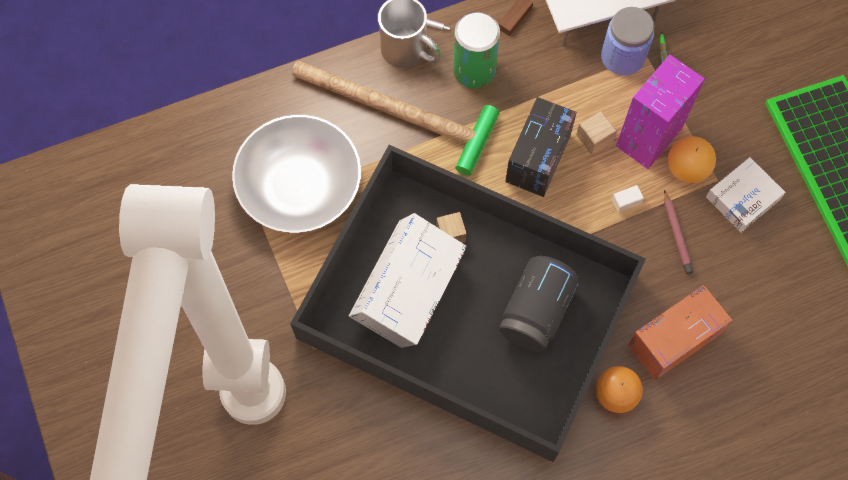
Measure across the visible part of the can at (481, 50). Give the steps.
True span ≈ 6.3 cm
Opposite edges: (454, 48), (497, 52)
Apparent span = √((497 - 454)² + (52 - 48)²) = 43 px
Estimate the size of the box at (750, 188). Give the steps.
True span ≈ 9.1 cm
Opposite edges: (724, 215), (766, 173)
Apparent span = √((766 - 724)² + (215 - 173)²) = 59 px
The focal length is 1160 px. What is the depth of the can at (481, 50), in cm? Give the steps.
Distance from the camera = focal length × true span / apparent span = 1160 × 6.3 / 43 = 170.0 cm
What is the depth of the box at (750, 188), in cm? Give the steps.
Distance from the camera = focal length × true span / apparent span = 1160 × 9.1 / 59 = 178.9 cm
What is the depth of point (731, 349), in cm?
164.9
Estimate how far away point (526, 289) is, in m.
1.60
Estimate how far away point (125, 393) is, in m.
1.07
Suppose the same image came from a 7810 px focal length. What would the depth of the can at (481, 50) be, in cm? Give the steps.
Distance from the camera = focal length × true span / apparent span = 7810 × 6.3 / 43 = 1144.3 cm
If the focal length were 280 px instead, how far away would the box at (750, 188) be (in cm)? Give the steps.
Distance from the camera = focal length × true span / apparent span = 280 × 9.1 / 59 = 43.2 cm
